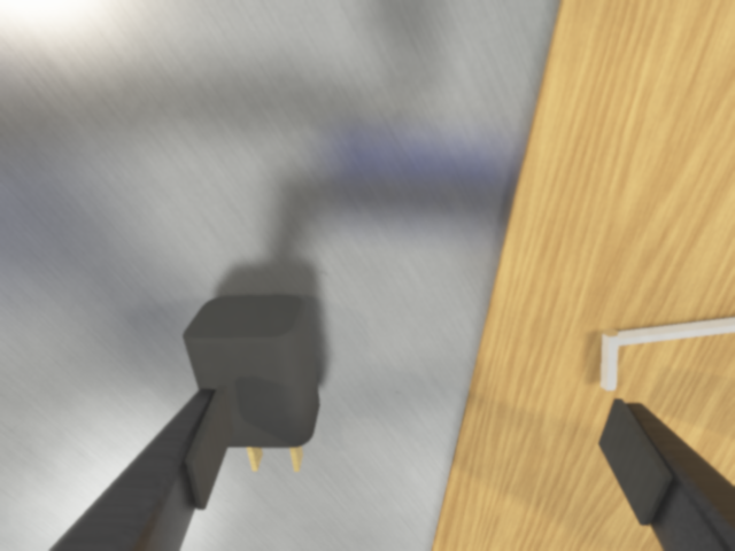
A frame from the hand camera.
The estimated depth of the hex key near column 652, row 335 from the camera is 0.117 m.
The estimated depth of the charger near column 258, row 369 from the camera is 0.111 m.
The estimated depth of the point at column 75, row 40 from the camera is 0.099 m.
